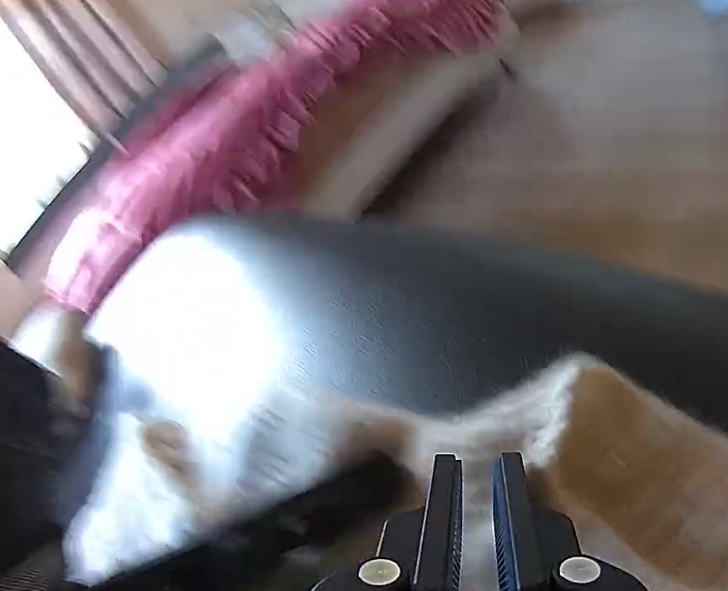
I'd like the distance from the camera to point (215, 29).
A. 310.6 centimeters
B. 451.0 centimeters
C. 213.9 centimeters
A. 310.6 centimeters
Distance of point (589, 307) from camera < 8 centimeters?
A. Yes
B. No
B. No
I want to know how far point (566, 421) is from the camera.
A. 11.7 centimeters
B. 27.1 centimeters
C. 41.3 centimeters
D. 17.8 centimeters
A. 11.7 centimeters
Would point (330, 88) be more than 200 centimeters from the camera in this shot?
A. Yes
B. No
B. No
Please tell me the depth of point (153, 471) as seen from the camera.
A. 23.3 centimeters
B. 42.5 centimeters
A. 23.3 centimeters
